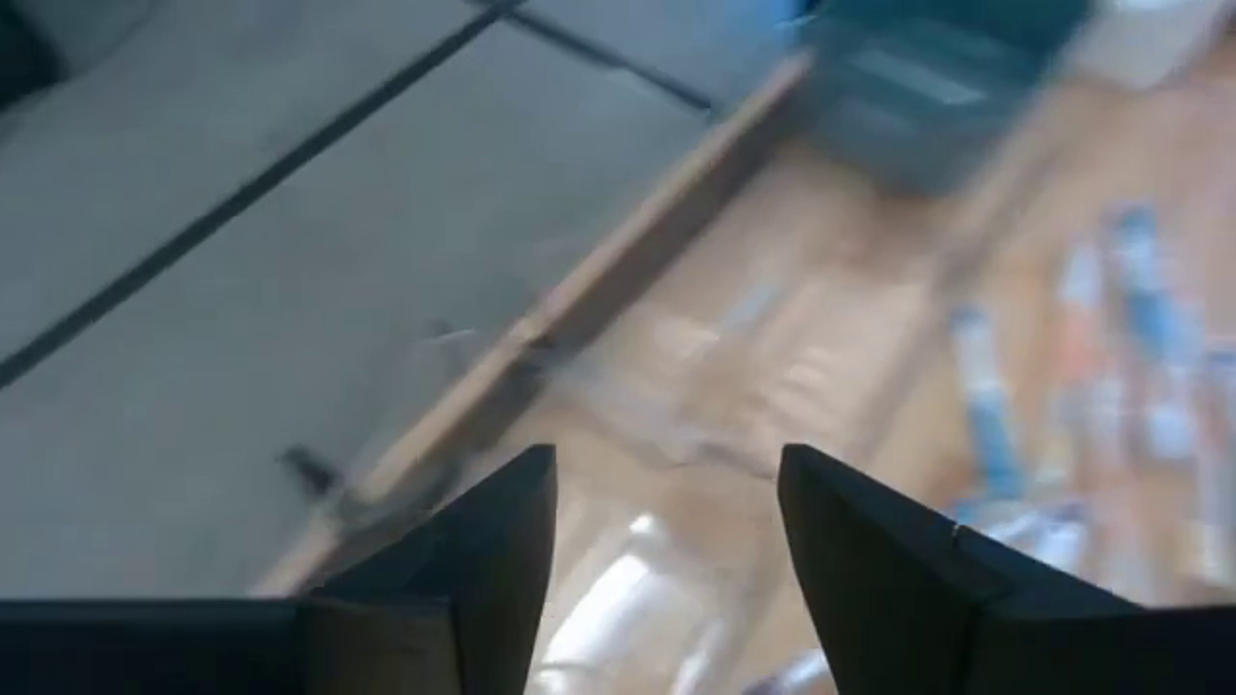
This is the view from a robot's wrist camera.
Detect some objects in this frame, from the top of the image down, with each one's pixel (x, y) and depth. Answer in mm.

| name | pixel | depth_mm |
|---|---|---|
| dark green plastic bin | [918, 95] | 355 |
| blue tube | [1148, 304] | 374 |
| blue tube | [1001, 470] | 329 |

